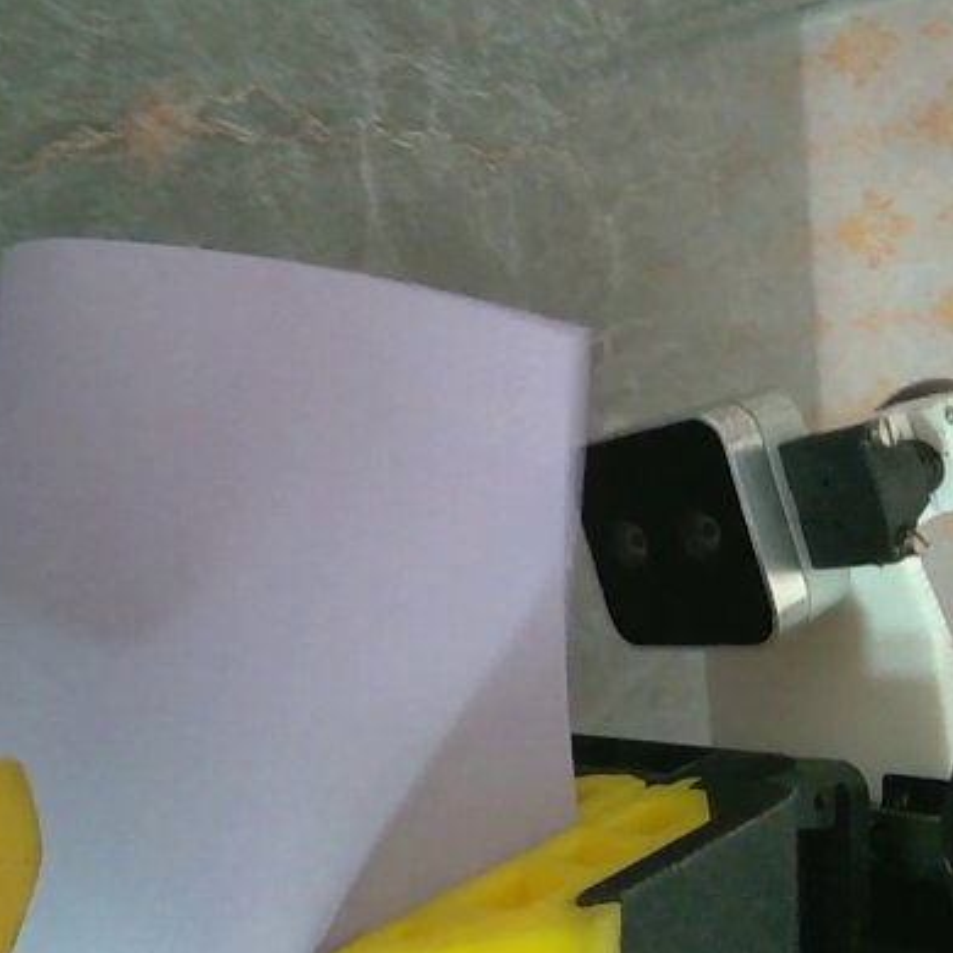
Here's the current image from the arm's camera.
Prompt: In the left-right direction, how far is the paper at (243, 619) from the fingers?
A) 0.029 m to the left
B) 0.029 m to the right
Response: A

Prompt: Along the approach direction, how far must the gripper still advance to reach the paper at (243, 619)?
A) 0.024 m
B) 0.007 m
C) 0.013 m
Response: A

